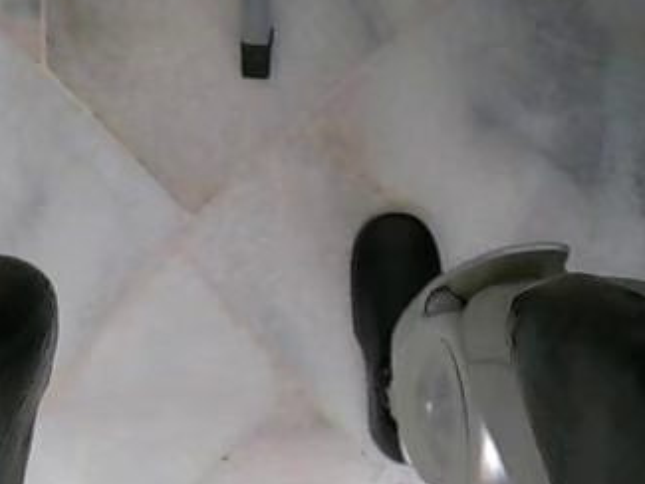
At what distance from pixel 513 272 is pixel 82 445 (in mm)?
435

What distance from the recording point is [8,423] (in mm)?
77

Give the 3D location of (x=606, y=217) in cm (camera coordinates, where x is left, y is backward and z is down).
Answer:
(-21.3, -64.6, -1.9)

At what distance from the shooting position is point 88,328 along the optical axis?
63.1 cm

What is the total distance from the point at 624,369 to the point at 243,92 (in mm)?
568

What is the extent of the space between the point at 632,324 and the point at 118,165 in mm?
576

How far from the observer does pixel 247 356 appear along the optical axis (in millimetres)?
637

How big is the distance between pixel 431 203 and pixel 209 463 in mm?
270

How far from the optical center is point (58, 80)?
0.62 meters

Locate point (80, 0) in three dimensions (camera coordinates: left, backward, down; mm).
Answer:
(188, -616, -187)

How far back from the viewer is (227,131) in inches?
24.70

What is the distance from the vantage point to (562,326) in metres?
0.10

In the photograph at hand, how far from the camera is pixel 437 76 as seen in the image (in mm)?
634

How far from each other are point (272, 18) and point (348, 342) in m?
0.26

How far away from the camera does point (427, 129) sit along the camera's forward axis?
0.64m

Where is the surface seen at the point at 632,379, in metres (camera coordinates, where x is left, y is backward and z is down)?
(-0.029, -0.079, 0.013)

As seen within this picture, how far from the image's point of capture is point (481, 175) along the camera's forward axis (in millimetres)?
640

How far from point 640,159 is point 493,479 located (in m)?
0.42
